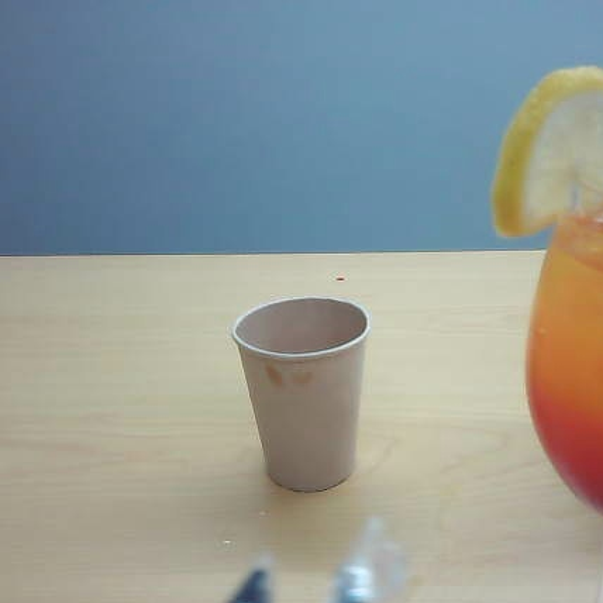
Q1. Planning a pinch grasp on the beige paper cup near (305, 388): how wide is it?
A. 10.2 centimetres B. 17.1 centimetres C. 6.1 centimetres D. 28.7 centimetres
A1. C.

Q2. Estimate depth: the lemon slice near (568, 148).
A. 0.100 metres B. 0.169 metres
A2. B.

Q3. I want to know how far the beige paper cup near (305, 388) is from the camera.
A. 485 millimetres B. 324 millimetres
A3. B.

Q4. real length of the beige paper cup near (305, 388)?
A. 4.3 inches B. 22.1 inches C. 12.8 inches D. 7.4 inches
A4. A.

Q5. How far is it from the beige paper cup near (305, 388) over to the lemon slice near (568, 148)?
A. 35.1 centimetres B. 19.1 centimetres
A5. B.

